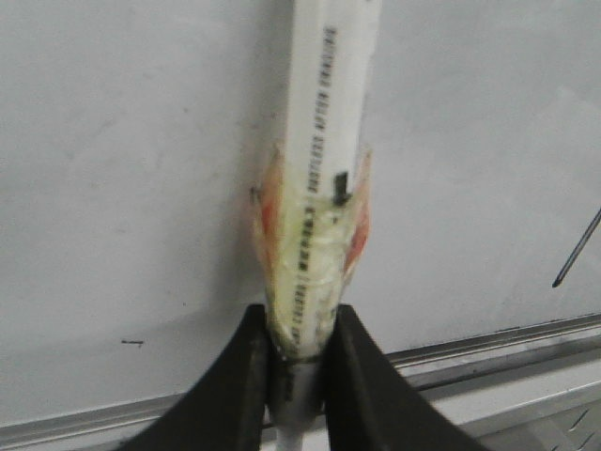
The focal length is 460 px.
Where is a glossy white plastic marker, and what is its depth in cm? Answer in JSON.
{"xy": [312, 227], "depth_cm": 9.0}
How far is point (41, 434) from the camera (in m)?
0.129
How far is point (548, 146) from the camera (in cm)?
13.8
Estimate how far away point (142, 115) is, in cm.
9.1
